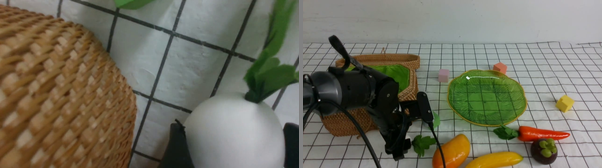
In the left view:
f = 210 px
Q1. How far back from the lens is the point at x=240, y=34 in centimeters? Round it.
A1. 13 cm

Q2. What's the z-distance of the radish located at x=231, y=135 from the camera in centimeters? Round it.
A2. 10 cm

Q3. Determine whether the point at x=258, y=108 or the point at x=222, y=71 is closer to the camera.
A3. The point at x=258, y=108

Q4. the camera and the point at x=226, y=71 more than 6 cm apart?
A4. Yes

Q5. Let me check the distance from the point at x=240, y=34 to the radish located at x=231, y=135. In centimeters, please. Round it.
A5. 7 cm

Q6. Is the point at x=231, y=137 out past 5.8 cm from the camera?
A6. Yes

